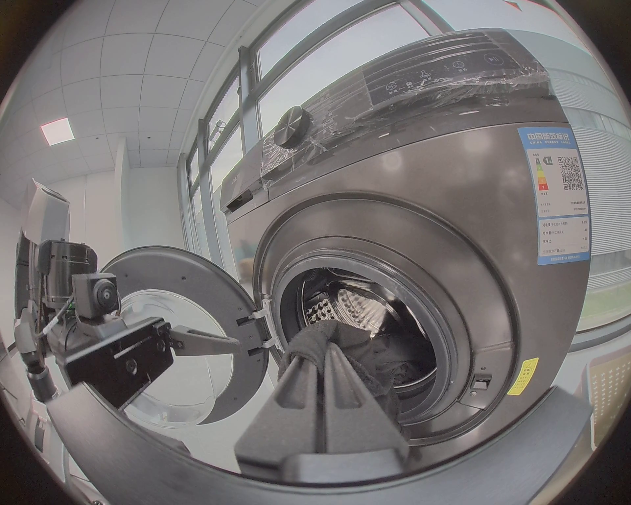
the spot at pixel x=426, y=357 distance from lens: 31.2 centimeters
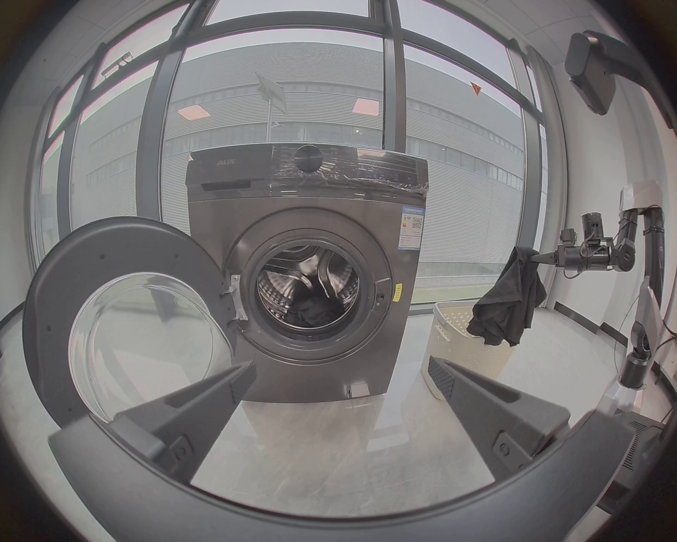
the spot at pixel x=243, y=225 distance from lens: 38.1 centimeters
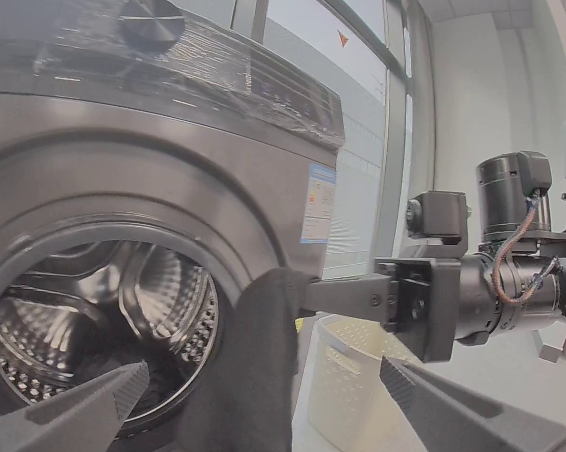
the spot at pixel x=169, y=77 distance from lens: 17.8 centimeters
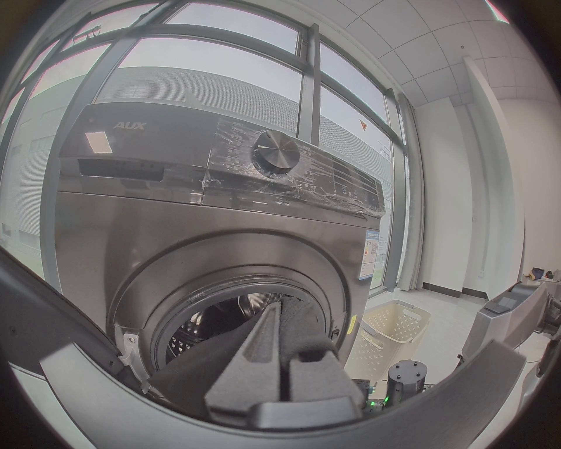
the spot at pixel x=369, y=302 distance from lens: 128.9 centimeters
